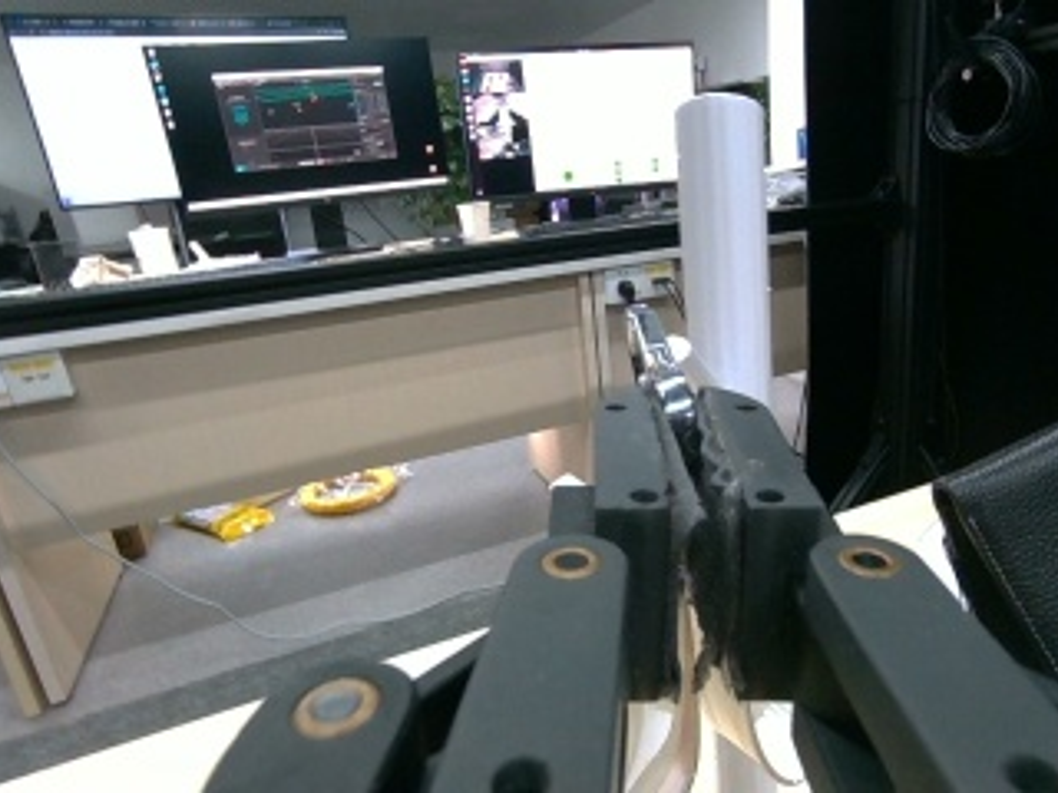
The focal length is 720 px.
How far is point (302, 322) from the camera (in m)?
1.409
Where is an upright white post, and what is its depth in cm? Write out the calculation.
Pixel: (725, 232)
Edge pixels: (683, 251), (766, 248)
Size in the image = √((766 - 683)² + (251 - 248)²) = 83 px
Physical size ≈ 2.0 cm
Distance from the camera = focal length × physical size / size in the image = 720 × 2.0 / 83 = 17.3 cm
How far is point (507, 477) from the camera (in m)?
2.246
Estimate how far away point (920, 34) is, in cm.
146.3
